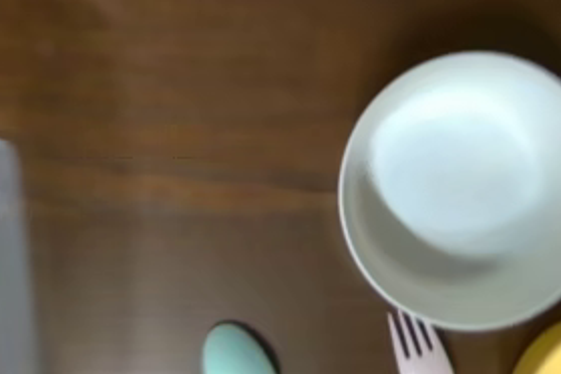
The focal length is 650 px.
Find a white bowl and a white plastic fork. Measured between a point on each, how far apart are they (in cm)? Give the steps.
White bowl: pixel (473, 185), depth ≈ 32.6 cm
White plastic fork: pixel (425, 366), depth ≈ 32.5 cm
Difference in the image plane ≈ 9.3 cm
Depth difference = 32.6 - 32.5 = 0.1 cm
Straight-line distance = sqrt(difference in the image plane^2 + depth difference^2) = sqrt(9.3^2 + 0.1^2) = 9.3 cm
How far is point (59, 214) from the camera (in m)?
0.32
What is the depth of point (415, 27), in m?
0.32
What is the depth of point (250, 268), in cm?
32.4
